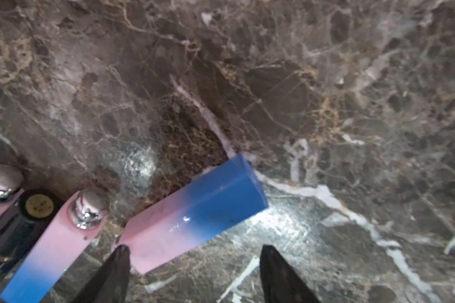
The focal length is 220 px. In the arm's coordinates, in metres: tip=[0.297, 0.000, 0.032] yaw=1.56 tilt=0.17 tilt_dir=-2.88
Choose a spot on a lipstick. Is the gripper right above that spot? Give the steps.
Lipstick: pixel (11, 236)
Spot straight below the gripper: (196, 249)
Offset right in the picture ≈ -0.087 m
Offset up in the picture ≈ 0.002 m
Picture right, in the arm's axes = (cos(yaw), sin(yaw)) = (cos(1.56), sin(1.56)) = (0.011, 1.000)
Picture up, in the arm's axes = (-sin(yaw), cos(yaw)) = (-1.000, 0.011)
Move = offset right × picture right + offset up × picture up = -0.087 × (0.011, 1.000) + 0.002 × (-1.000, 0.011) = (-0.003, -0.087) m
New position = tip + move = (0.297, 0.000) + (-0.003, -0.087) = (0.294, -0.087) m
Length of the move = √((-0.003)² + (-0.087)²) = 0.087 m
Lined up (within 0.02 m)? 0.087 ≥ 0.02, so no
